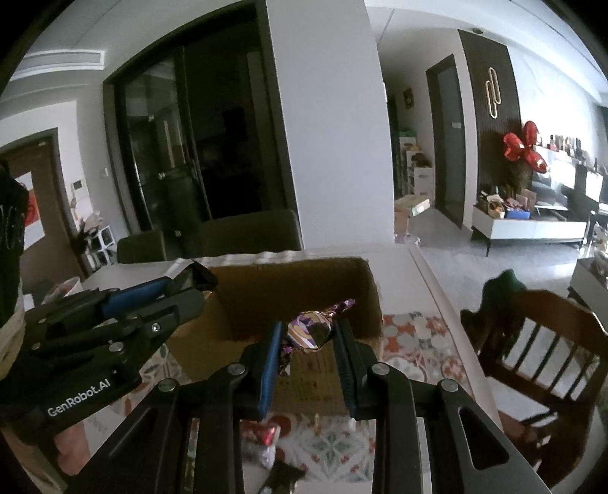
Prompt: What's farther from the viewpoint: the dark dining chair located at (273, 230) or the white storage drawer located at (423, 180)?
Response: The white storage drawer

